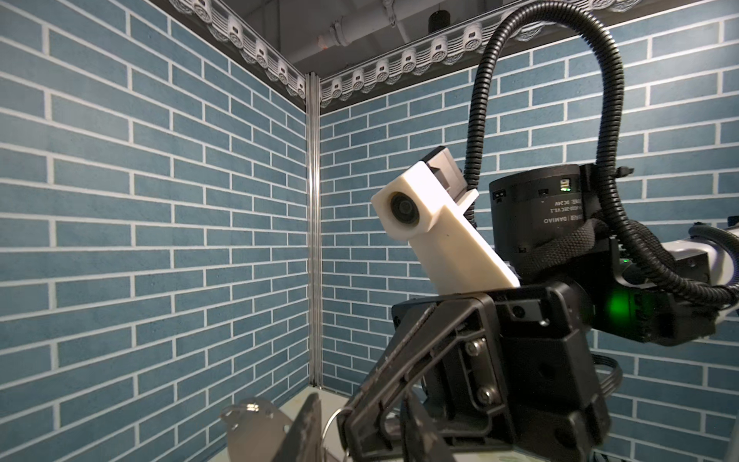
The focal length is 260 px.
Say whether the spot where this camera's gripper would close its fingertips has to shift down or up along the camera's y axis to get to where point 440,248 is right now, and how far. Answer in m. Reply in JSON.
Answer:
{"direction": "up", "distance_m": 0.052}

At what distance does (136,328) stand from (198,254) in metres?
0.161

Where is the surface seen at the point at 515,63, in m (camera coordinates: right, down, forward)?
(0.353, -0.399, 0.585)

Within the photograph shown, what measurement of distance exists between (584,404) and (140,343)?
60.5 centimetres

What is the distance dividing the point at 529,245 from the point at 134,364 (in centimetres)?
60.7

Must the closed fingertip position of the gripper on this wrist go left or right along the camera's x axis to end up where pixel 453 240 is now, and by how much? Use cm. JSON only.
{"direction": "right", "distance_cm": 4.9}

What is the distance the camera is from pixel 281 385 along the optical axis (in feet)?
2.522

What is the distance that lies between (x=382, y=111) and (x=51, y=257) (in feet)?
2.416

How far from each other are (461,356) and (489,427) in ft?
0.095

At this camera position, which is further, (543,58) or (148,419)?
(543,58)

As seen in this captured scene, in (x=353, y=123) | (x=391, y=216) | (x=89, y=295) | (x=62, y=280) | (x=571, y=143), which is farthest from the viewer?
(x=353, y=123)

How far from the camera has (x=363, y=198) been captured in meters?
0.789

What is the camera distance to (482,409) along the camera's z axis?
0.115m

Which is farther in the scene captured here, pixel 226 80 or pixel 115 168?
pixel 226 80

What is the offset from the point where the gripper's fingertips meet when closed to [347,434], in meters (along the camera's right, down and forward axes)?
(-0.004, 0.011, 0.001)

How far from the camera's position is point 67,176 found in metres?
0.380

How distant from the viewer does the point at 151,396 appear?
0.475m

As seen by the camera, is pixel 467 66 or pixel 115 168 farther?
pixel 467 66

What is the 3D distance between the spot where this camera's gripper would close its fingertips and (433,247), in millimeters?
82

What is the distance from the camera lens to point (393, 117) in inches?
28.74

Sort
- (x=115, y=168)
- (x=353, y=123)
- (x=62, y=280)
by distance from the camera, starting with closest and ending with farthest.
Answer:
(x=62, y=280)
(x=115, y=168)
(x=353, y=123)

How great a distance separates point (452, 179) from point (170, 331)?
586 mm

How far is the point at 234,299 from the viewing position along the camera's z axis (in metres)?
0.628

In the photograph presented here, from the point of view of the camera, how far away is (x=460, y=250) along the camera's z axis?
13.5 centimetres

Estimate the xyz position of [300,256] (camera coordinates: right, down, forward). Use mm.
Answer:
(-191, 14, 834)

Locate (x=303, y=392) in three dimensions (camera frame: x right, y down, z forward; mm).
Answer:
(-176, 407, 811)

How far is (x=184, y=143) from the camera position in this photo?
1.702 feet
